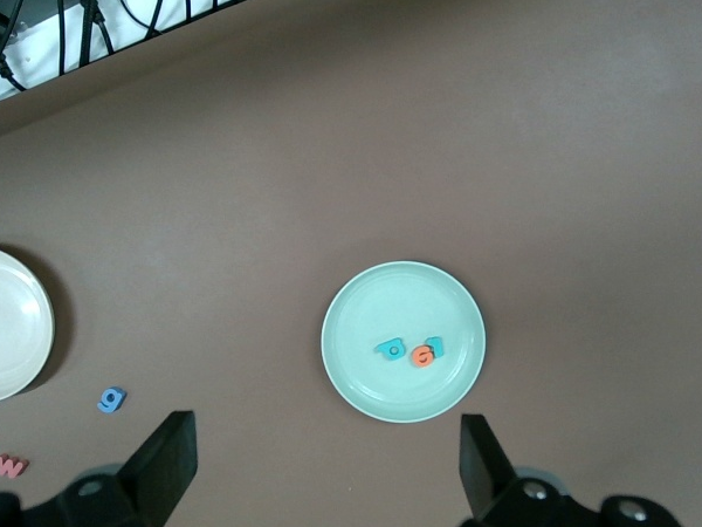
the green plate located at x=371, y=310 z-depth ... 567 millimeters
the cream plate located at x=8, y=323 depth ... 586 millimeters
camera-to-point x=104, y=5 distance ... 562 millimeters
